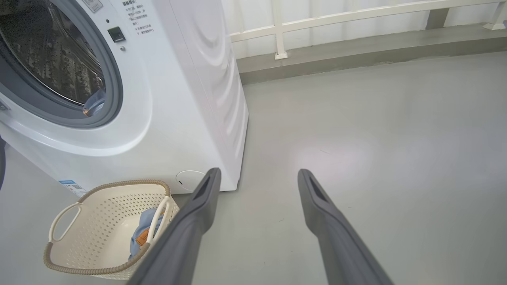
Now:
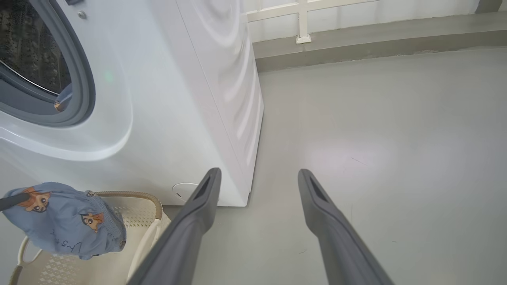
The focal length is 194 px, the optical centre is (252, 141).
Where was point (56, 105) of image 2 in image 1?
[85, 111]
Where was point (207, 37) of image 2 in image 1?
[203, 61]
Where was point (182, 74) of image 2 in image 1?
[189, 86]
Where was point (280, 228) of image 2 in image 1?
[263, 204]
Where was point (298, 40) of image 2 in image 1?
[276, 56]
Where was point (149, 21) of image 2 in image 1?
[170, 55]
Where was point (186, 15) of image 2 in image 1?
[190, 49]
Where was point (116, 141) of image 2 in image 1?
[134, 138]
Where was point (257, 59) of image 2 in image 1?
[241, 73]
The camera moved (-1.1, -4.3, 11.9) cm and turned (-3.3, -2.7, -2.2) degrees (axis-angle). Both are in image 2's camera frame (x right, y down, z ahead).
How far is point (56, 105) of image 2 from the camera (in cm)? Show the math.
Match in image 1: (85, 111)
Lens distortion: too large to triangulate
Depth ~ 34.1 cm
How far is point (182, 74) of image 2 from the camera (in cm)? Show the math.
Match in image 1: (189, 86)
Lens distortion: small
With the camera's turn undone = (189, 86) rotated by (3.3, 2.7, 2.2) degrees = (200, 72)
Shift in x = 200 - 182 = 18 px
Pixels from centre = 200 - 252 = -52 px
Depth = (focal length * move right - pixels from centre * move ahead) / shift = (194 * (-1.1) - (-52) * 11.9) / 18 = (-213.4 - (-618.8)) / 18 = 405.4 / 18 = 22.5 cm
